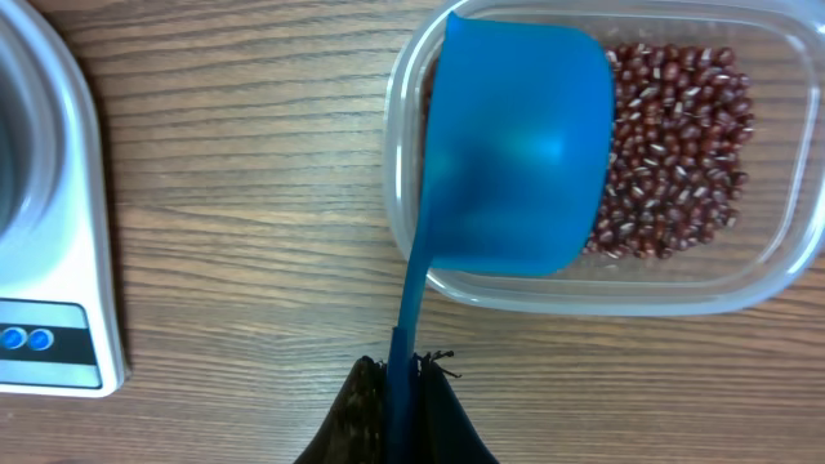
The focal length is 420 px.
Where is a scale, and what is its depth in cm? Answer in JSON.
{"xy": [61, 349], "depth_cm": 22.4}
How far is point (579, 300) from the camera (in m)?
0.229
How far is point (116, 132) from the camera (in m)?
0.216
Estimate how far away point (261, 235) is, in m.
0.228
